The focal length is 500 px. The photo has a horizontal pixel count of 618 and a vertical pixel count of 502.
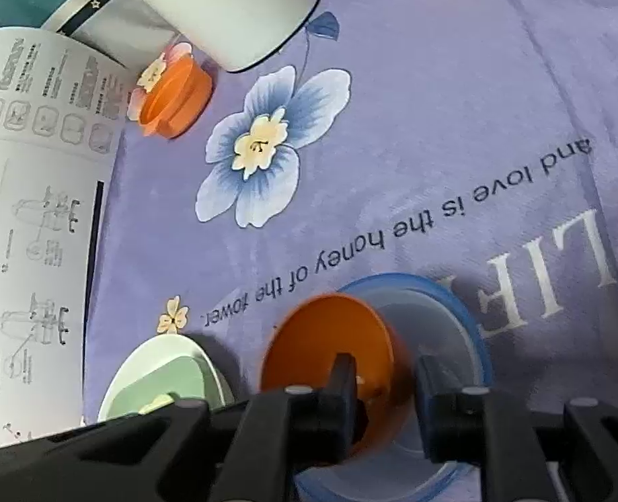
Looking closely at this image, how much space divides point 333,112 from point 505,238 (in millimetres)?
189

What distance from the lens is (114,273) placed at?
1.658 ft

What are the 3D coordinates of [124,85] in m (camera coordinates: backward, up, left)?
(-0.695, 0.248, 0.288)

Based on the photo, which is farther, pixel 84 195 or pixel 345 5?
pixel 84 195

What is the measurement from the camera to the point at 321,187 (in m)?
0.343

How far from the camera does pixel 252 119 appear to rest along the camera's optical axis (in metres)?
0.446

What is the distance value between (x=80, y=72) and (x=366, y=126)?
20.06 inches

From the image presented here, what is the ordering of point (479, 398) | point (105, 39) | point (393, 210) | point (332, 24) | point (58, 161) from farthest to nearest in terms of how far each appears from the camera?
point (105, 39), point (58, 161), point (332, 24), point (393, 210), point (479, 398)

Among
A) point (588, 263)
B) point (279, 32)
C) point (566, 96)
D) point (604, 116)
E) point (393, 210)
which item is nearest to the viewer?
point (588, 263)

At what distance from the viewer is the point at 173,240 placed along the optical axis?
1.484 ft

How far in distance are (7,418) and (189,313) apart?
282 mm

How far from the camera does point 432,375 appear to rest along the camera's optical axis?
11.6 centimetres

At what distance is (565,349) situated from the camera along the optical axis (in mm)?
191

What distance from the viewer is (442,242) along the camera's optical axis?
0.258 m

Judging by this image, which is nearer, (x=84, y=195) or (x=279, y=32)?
(x=279, y=32)

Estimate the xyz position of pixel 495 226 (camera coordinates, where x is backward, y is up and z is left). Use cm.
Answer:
(-23.9, 1.2, -9.3)

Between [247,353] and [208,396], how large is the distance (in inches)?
1.51

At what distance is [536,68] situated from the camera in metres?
0.261

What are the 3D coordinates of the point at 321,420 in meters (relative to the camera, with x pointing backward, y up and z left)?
(-0.097, -0.034, -0.002)

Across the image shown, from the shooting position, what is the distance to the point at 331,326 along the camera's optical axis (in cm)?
17.1

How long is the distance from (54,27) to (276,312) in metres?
0.656

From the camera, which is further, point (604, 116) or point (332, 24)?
point (332, 24)

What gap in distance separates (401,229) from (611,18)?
0.185 m
